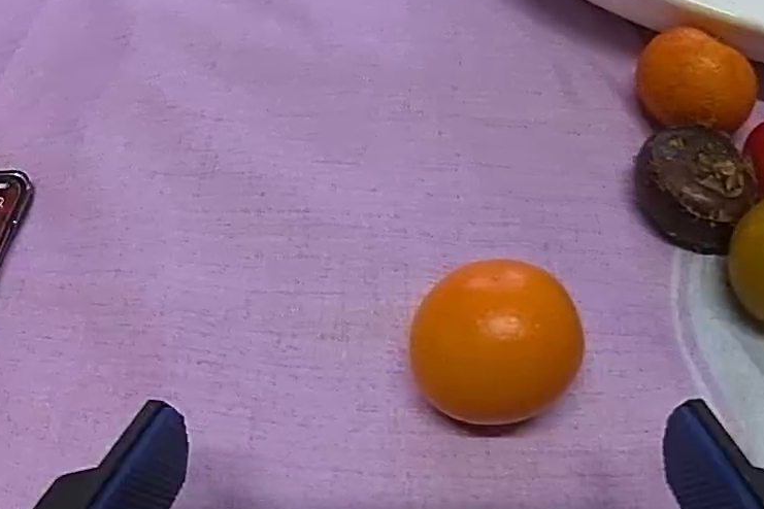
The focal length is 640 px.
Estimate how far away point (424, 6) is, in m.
0.251
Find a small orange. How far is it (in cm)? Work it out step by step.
Position in the image: (498, 330)
Edge pixels: (409, 342), (583, 342)
Apparent size = 583 - 409 = 174 px
Real size: about 3.7 cm
Distance = focal length * real size / apparent size = 640 * 3.7 / 174 = 13.6 cm
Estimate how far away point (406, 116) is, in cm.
20.9
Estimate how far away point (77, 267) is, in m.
0.167
